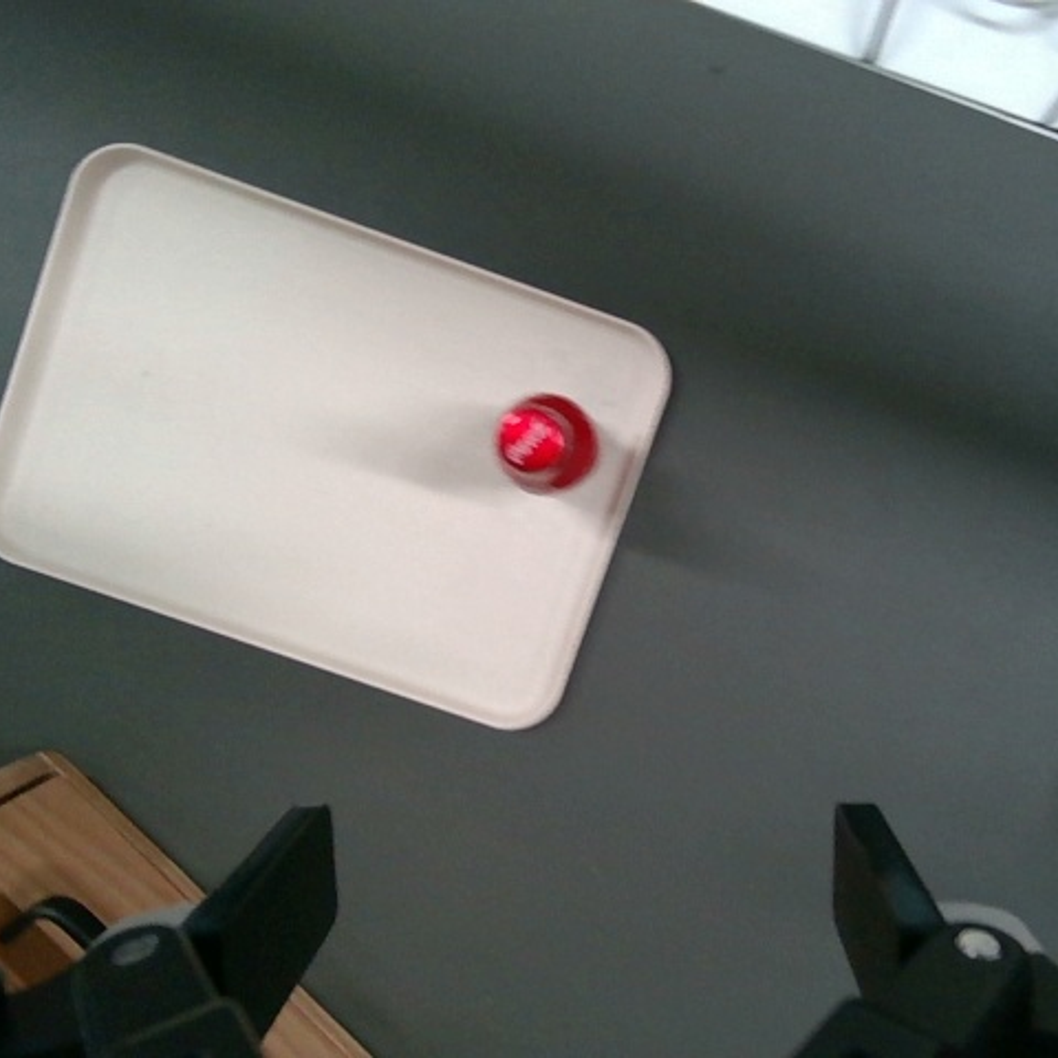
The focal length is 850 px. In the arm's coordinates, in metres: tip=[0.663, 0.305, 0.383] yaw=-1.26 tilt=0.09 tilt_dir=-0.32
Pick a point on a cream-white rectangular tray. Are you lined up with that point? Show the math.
Cream-white rectangular tray: pixel (256, 397)
Going straight down, the gripper lands at: (584, 580)
Error right in the picture: about -0.198 m
Error up in the picture: about 0.118 m
Picture right, in the arm's axes = (cos(yaw), sin(yaw)) = (cos(-1.26), sin(-1.26)) = (0.306, -0.952)
Picture up, in the arm's axes = (-sin(yaw), cos(yaw)) = (0.952, 0.306)
Move = error right * picture right + error up * picture up = -0.198 * (0.306, -0.952) + 0.118 * (0.952, 0.306) = (0.052, 0.225) m
Goal = tip + move = (0.663, 0.305) + (0.052, 0.225) = (0.715, 0.530) m
Length of the move = sqrt(0.052^2 + 0.225^2) = 0.231 m
Lined up (within 0.02 m)? 0.231 >= 0.02, so no
